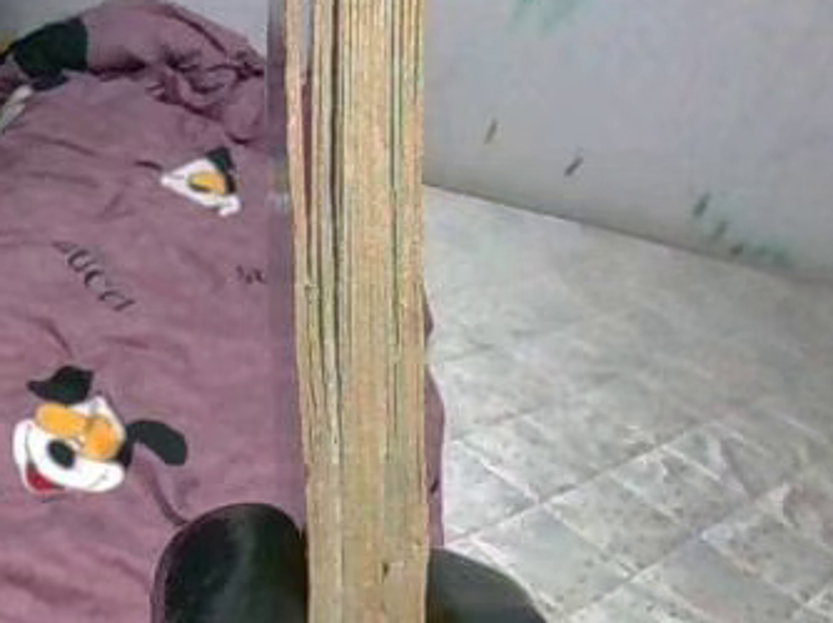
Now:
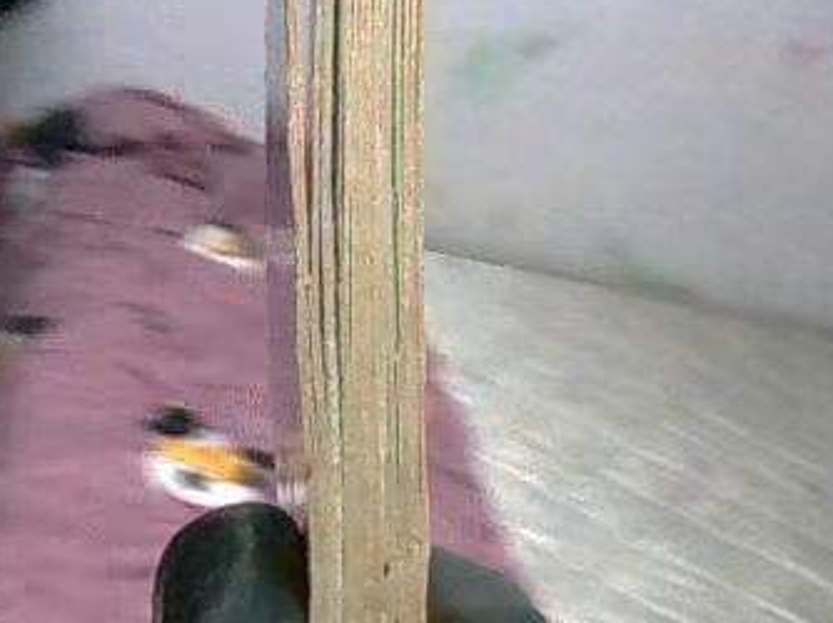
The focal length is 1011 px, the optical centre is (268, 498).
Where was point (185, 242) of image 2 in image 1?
[169, 178]
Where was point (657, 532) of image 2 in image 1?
[655, 552]
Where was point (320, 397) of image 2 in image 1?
moved
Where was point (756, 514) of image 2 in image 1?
[799, 538]
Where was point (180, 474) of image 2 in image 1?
[54, 446]
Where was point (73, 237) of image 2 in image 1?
[37, 166]
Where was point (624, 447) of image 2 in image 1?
[647, 442]
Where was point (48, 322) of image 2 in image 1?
out of view
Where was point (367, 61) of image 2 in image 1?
moved
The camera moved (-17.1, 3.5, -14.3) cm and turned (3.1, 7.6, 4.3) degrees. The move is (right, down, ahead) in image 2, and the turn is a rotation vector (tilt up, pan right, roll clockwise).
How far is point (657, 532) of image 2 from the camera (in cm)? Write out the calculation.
Match in image 1: (655, 552)
Lens distortion: small
Corrected for the turn = (655, 552) rotated by (-3.1, -7.6, -4.3) degrees = (514, 581)
Parallax in x = 514 - 657 = -143 px
Pixels from centre = 514 - 268 = 246 px
Depth = (focal length · move right - pixels from centre · move ahead) / parallax = (1011 · (-17.1) - 246 · (-14.3)) / (-143) = (-17288.1 - (-3517.8)) / (-143) = -13770.3 / (-143) = 96.3 cm
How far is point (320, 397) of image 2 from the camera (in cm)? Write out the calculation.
Match in image 1: it moved, so can't triangulate
Depth ≈ 7.6 cm
